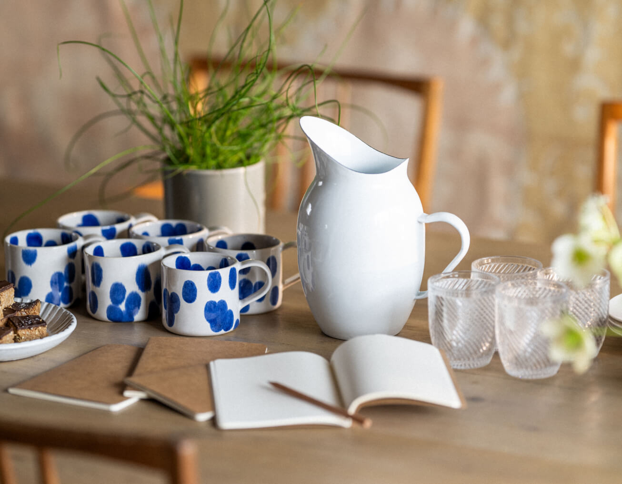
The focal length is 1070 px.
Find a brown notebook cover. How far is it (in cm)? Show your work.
Pixel: (185, 357)
Endpoints: (132, 373), (265, 344)
Span in pixels = √((265 - 132)² + (373 - 344)²) = 136 px
Physical span ≈ 12.9 cm
Distance = focal length · physical span / span in pixels = 1070 · 12.9 / 136 = 101.5 cm
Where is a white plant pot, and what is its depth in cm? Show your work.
Pixel: (219, 197)
Endpoints: (164, 194), (265, 199)
Span in pixels = √((265 - 164)² + (199 - 194)²) = 101 px
Physical span ≈ 12.1 cm
Distance = focal length · physical span / span in pixels = 1070 · 12.1 / 101 = 128.2 cm
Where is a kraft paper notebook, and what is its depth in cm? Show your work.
Pixel: (331, 382)
Endpoints: (213, 394), (450, 370)
Span in pixels = √((450 - 213)² + (394 - 370)²) = 238 px
Physical span ≈ 20.7 cm
Distance = focal length · physical span / span in pixels = 1070 · 20.7 / 238 = 93.1 cm
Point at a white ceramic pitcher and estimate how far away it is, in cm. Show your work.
Pixel: (363, 235)
Endpoints: (344, 129), (376, 332)
Span in pixels = √((376 - 344)² + (332 - 129)²) = 206 px
Physical span ≈ 19.8 cm
Distance = focal length · physical span / span in pixels = 1070 · 19.8 / 206 = 102.8 cm
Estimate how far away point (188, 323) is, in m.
1.054
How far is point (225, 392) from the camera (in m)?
0.927
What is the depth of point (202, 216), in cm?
128.1
